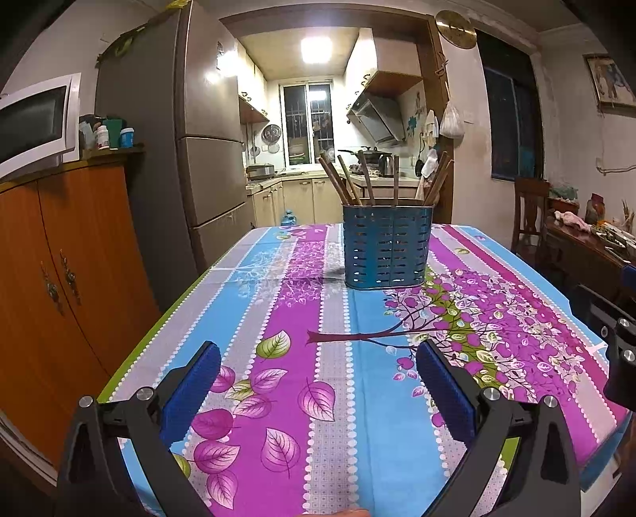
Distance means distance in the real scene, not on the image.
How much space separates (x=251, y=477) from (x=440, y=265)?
0.484m

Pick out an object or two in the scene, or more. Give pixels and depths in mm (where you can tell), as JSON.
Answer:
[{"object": "blue slotted utensil holder", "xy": [387, 246], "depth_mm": 372}, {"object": "fridge", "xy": [198, 139], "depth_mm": 772}, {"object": "orange cabinet", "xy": [59, 278]}, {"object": "floral cloth", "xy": [278, 318], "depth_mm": 350}]

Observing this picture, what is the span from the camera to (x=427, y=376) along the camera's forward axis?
96 millimetres

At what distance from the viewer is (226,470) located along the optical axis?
14.7 cm

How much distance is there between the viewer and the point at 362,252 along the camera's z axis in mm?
382

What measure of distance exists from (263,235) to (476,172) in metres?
1.505

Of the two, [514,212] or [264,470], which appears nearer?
[264,470]

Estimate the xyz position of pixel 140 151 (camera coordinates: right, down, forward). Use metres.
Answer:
(-0.684, -0.465, 0.683)

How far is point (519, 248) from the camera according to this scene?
1.471 metres

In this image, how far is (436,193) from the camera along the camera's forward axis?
13.73 inches

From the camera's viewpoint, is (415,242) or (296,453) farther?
(415,242)

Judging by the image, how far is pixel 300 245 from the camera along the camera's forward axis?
62.3 cm

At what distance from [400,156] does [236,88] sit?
1.780 m

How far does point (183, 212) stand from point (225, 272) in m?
0.492

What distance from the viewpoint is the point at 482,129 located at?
3.931ft

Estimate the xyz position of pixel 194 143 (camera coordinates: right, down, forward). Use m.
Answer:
(-0.461, -0.480, 0.750)

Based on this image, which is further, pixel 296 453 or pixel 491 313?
pixel 491 313

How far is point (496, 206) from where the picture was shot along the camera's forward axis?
1431 mm
